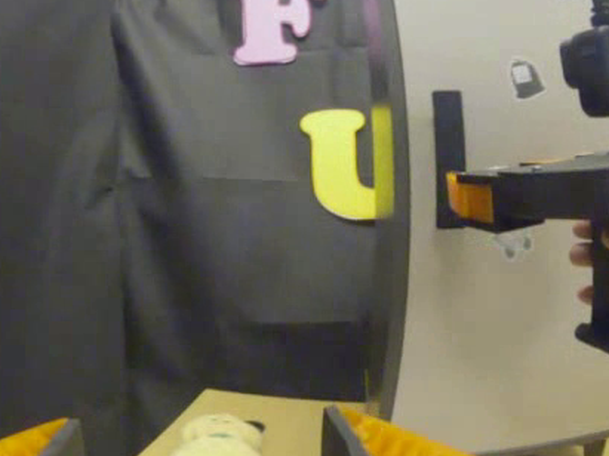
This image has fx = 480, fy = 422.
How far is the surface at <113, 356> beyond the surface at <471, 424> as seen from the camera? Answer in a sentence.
The surface at <113, 356> is farther from the camera than the surface at <471, 424> by 622mm.
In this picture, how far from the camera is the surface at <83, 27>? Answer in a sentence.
In camera coordinates, the surface at <83, 27> has a depth of 1061mm.
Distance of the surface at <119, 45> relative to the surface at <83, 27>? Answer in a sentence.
A string stretched from the surface at <83, 27> to the surface at <119, 45> would measure 200mm.
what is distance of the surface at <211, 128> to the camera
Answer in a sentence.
Along the camera's viewing axis, the surface at <211, 128> is 1332mm out.
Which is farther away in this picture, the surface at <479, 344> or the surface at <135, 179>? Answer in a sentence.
From the camera's viewpoint, the farther of the surface at <479, 344> and the surface at <135, 179> is the surface at <135, 179>.
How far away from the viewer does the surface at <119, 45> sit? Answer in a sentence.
The range from the camera to the surface at <119, 45> is 1258mm.
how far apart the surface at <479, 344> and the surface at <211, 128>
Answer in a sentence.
The straight-line distance between the surface at <479, 344> and the surface at <211, 128> is 1049mm.
